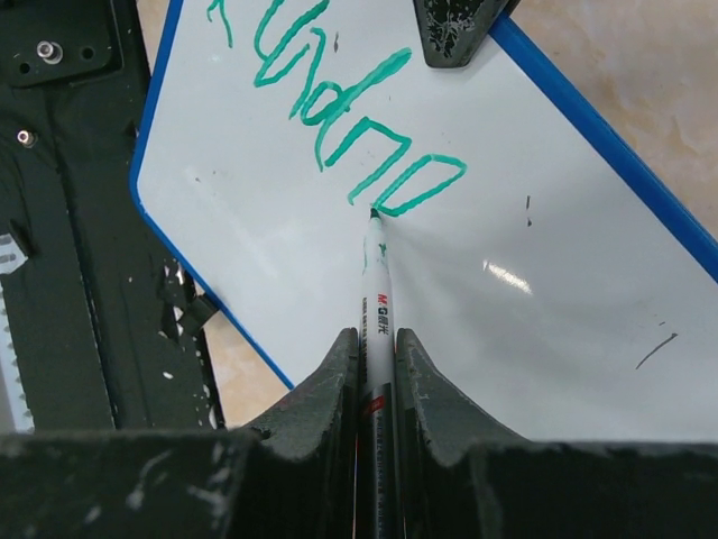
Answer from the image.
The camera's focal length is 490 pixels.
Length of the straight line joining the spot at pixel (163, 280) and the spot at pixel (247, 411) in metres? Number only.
0.097
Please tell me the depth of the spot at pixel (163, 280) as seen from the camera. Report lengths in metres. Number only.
0.312
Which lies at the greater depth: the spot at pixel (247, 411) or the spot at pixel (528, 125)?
spot at pixel (247, 411)
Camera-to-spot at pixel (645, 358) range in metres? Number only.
0.145
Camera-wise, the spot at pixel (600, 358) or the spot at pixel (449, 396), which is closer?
spot at pixel (449, 396)
